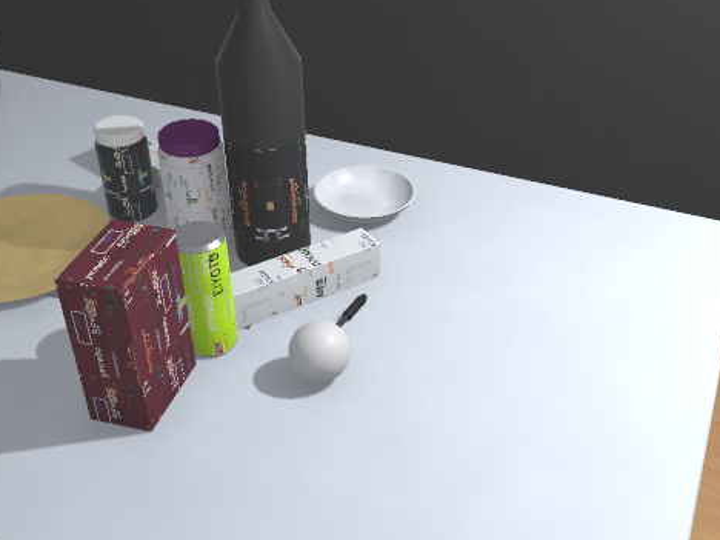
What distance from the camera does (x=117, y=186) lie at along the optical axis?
110.7 centimetres

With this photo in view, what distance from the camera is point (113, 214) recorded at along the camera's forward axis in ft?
3.732

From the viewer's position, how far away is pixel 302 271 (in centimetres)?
98.1

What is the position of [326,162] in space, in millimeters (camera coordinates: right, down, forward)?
(-45, -146, 1263)

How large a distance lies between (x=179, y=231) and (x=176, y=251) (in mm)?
44

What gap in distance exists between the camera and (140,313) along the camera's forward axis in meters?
0.796

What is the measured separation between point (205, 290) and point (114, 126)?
0.307m

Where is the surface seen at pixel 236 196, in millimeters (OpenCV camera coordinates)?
(-135, -80, 1019)

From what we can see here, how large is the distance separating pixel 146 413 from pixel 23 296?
9.92 inches

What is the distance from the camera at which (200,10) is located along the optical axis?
153.1 centimetres

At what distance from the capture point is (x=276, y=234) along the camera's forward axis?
3.385ft

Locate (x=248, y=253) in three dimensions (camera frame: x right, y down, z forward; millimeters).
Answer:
(-126, -19, 1054)

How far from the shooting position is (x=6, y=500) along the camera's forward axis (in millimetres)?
792

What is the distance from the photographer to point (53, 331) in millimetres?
975

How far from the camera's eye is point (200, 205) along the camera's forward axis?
1038 mm
